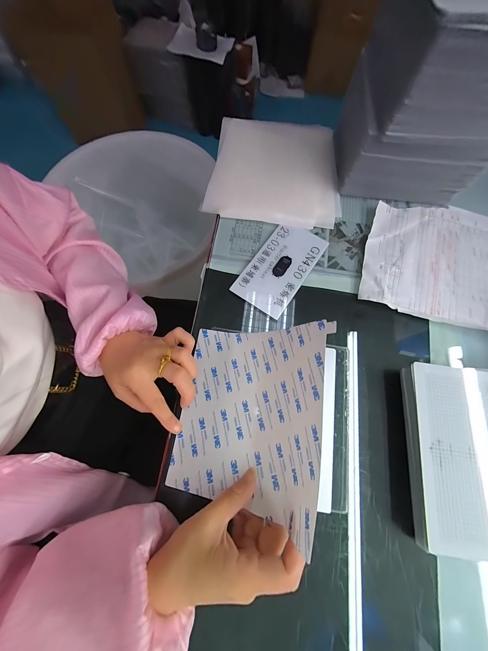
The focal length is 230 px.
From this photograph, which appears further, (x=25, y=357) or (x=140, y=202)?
(x=140, y=202)

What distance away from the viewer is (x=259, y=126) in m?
0.424

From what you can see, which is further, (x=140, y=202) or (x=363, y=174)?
(x=140, y=202)

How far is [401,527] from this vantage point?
0.846 feet

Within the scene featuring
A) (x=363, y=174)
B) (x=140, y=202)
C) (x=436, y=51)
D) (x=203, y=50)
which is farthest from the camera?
(x=203, y=50)

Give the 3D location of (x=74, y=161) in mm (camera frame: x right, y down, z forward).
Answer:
(-553, -534, 757)

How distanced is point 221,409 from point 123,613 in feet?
0.543

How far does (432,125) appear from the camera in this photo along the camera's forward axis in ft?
0.907

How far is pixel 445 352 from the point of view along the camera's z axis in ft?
1.069

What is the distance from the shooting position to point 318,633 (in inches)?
8.82

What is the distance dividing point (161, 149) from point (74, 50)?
782mm

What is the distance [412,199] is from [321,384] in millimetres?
382

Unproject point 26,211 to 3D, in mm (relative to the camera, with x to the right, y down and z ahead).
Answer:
(-246, -129, 263)

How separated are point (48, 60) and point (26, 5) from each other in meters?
0.156

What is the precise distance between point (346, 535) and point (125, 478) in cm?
30.5

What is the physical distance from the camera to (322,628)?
224 millimetres

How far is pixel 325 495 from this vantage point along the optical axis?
254mm

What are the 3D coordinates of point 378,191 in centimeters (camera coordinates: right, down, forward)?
(21.5, -21.4, 37.2)

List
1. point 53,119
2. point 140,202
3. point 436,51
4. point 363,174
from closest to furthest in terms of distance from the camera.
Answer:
point 436,51
point 363,174
point 140,202
point 53,119

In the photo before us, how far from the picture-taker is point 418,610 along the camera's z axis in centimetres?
22.6

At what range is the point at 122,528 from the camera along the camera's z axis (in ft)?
0.730

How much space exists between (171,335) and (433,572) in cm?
37.6

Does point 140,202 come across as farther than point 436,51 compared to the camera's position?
Yes
